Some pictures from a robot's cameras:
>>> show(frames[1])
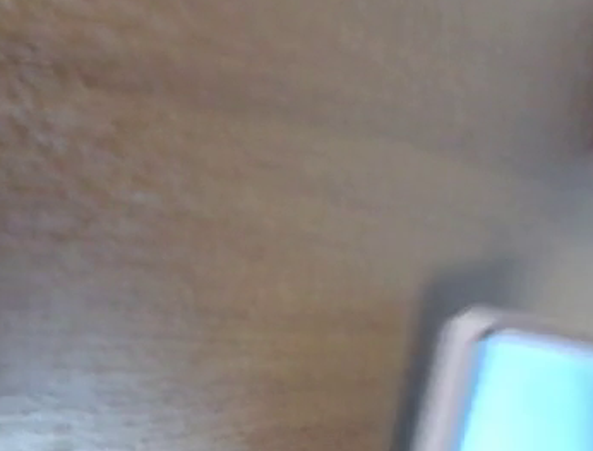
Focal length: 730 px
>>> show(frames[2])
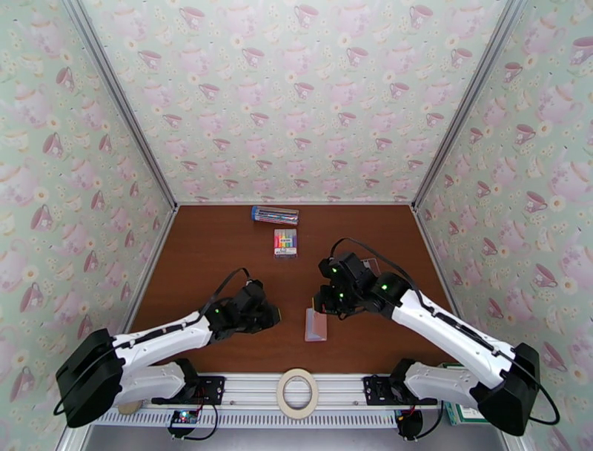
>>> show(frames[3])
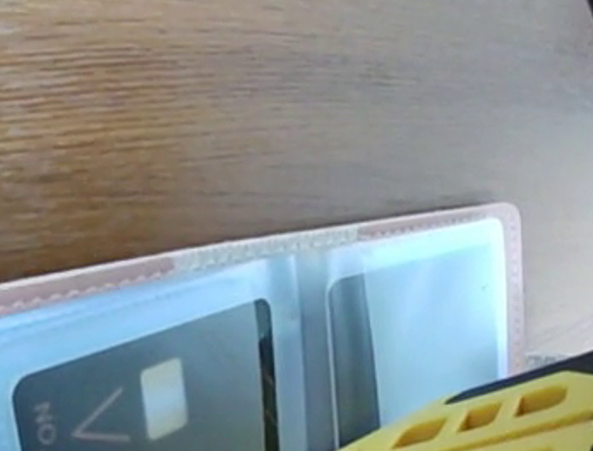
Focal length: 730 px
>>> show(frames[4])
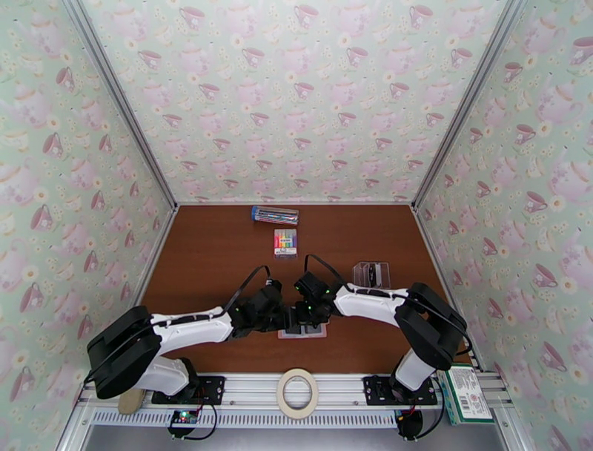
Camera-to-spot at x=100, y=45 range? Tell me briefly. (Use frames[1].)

Approximately 0.126 m.

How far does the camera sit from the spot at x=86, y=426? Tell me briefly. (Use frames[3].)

It's about 0.103 m away.

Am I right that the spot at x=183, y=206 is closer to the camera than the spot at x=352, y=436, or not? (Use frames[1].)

yes

